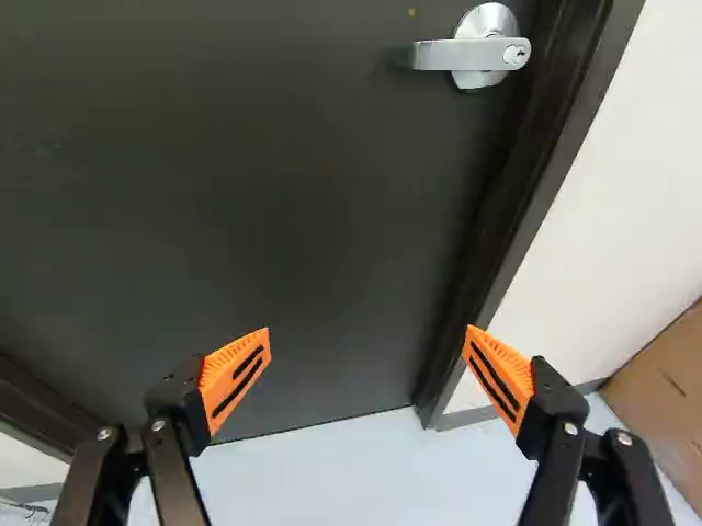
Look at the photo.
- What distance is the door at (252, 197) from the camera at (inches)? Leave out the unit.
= 14.7
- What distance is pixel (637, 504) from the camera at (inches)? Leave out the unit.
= 3.0
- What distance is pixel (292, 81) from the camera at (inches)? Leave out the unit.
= 11.7
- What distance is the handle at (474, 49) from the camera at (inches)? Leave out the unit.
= 9.9
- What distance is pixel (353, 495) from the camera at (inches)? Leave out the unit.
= 30.8
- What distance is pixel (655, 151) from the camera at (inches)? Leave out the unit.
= 14.8
